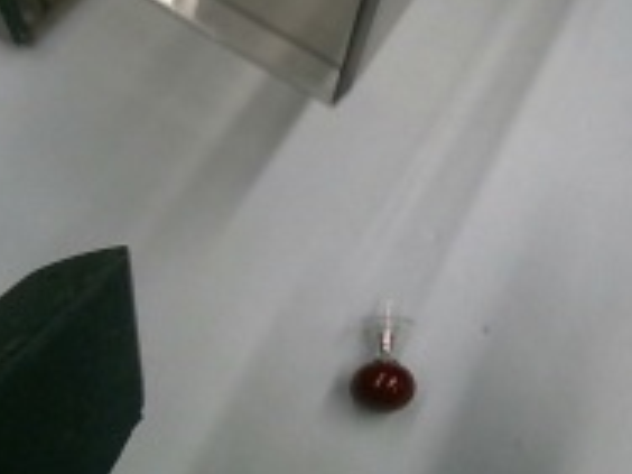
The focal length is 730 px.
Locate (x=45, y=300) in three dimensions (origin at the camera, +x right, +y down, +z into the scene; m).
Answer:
(-0.028, 0.007, 0.081)

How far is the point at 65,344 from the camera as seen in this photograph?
0.256ft

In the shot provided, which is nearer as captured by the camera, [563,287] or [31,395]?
[31,395]

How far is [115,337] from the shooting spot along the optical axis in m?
0.089

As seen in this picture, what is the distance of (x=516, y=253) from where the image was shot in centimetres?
14.8

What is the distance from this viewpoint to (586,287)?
0.479 feet

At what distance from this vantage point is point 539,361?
13.9cm

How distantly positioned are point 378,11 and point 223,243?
0.195 feet

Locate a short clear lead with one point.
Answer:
(384,381)

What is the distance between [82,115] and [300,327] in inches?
2.49

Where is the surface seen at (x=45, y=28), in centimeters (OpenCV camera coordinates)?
(-5.7, -4.4, 16.0)

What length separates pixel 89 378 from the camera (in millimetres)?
83

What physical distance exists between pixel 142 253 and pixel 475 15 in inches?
3.77

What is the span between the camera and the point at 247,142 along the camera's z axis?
155mm

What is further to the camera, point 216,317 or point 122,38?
point 122,38

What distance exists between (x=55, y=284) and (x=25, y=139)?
76mm

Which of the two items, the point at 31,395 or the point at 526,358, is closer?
the point at 31,395

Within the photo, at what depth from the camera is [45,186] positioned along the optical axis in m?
0.148
